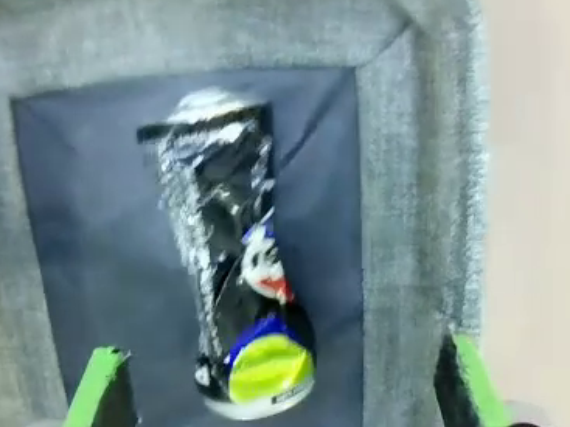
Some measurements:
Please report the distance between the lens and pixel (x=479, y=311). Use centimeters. About 18.9 centimeters.
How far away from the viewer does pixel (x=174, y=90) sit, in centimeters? About 24.5 centimeters.
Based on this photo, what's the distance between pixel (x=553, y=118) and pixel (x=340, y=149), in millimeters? About 112 millimeters.
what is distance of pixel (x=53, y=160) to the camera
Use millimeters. About 250 millimeters.
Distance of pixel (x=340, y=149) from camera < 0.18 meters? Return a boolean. False
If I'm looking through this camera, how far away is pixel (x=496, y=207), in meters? About 0.267 meters.
